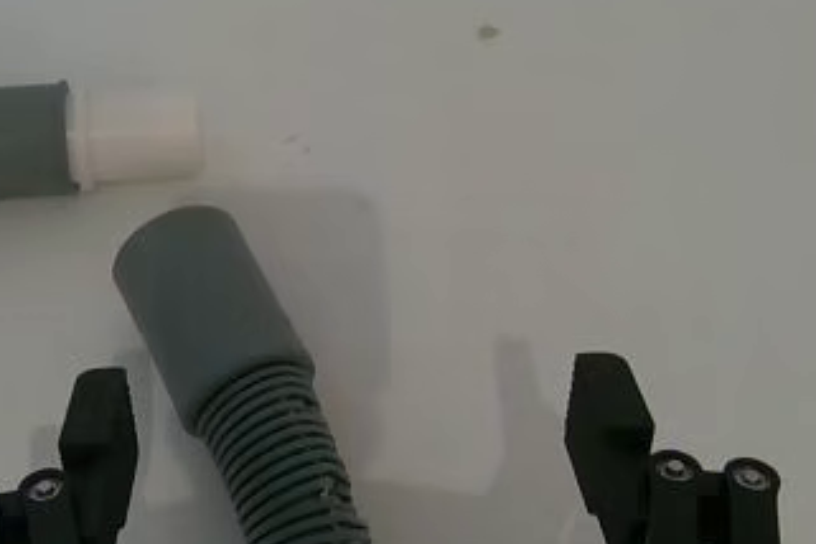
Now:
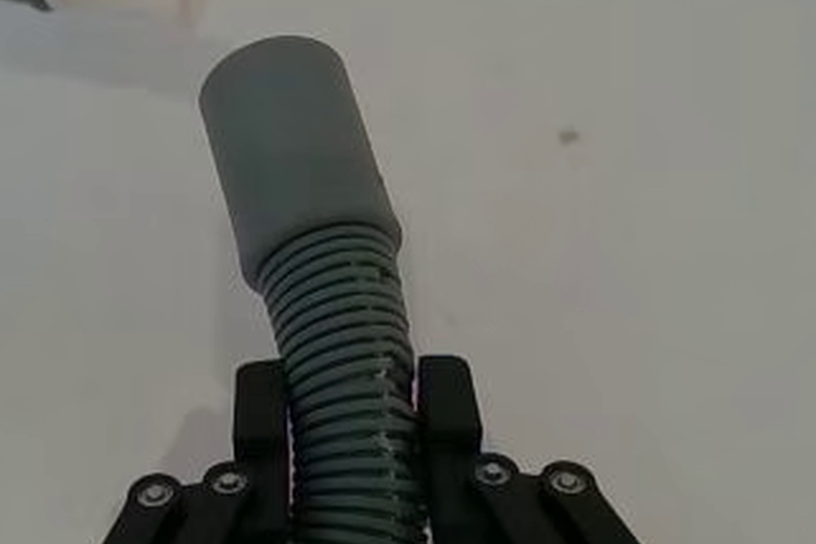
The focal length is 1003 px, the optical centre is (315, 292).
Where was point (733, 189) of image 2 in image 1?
[647, 84]
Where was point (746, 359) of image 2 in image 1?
[655, 247]
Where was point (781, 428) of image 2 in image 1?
[688, 314]
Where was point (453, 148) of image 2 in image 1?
[366, 41]
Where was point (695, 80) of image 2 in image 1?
out of view
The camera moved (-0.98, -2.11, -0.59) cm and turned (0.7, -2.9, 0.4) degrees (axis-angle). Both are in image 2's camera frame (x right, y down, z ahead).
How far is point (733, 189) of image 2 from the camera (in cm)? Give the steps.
Match in image 1: (647, 84)
Lens distortion: small
Corrected for the turn = (647, 84) rotated by (-0.7, 2.9, -0.4) degrees = (702, 91)
Disparity in y = 91 − 189 = -98 px
Pixels from centre = 91 − 292 = -201 px
Depth = (focal length × move down − pixels from centre × move ahead) ÷ disparity = (1003 × (-2.11) − (-201) × (-0.59)) ÷ (-98) = (-2116.33 − 118.59) ÷ (-98) = -2234.92 ÷ (-98) = 22.8 cm
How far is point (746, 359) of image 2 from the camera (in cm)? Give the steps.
Match in image 1: (655, 247)
Lens distortion: small
Corrected for the turn = (655, 247) rotated by (-0.7, 2.9, -0.4) degrees = (712, 256)
Disparity in y = 256 − 359 = -103 px
Pixels from centre = 256 − 292 = -36 px
Depth = (focal length × move down − pixels from centre × move ahead) ÷ disparity = (1003 × (-2.11) − (-36) × (-0.59)) ÷ (-103) = (-2116.33 − 21.24) ÷ (-103) = -2137.57 ÷ (-103) = 20.8 cm
